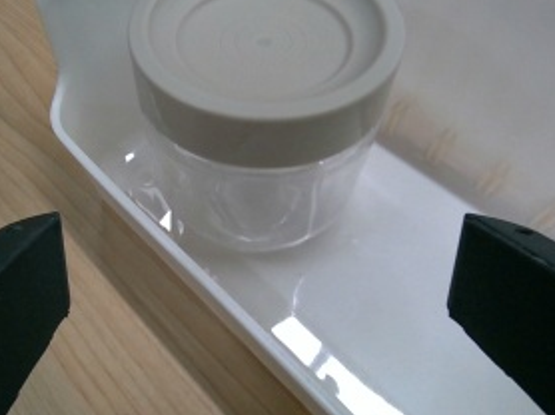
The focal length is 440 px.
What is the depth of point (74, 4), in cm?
15.3
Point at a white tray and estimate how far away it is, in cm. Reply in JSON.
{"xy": [512, 136], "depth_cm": 17.2}
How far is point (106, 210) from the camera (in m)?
0.20
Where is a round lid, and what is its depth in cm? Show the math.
Location: (264, 44)
Opposite edges: (132, 55), (400, 55)
Apparent span = 400 - 132 = 268 px
Physical span ≈ 7.3 cm
Distance from the camera = focal length × physical span / apparent span = 440 × 7.3 / 268 = 12.0 cm
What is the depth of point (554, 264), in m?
0.07
